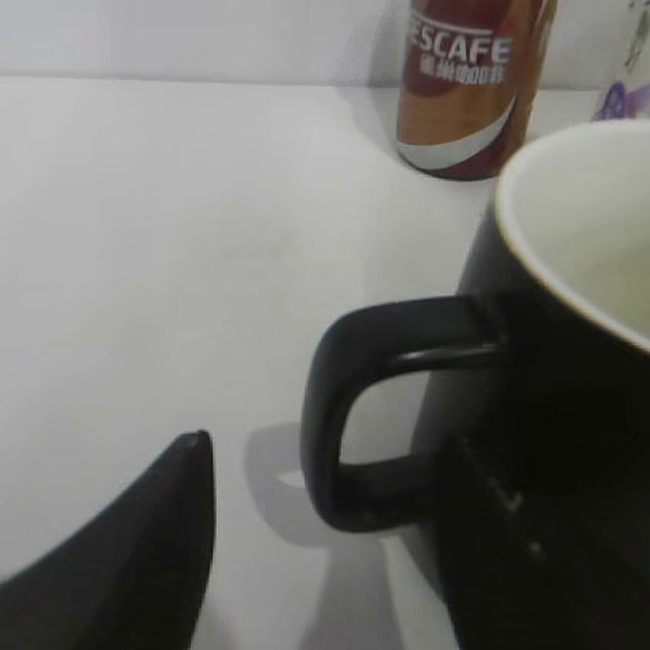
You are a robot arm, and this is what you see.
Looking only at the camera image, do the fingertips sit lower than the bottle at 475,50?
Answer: yes
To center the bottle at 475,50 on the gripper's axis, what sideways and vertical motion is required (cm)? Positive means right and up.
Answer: [5.9, 7.4]
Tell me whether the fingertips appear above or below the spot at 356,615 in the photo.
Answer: above
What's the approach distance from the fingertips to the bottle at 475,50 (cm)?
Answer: 17.2
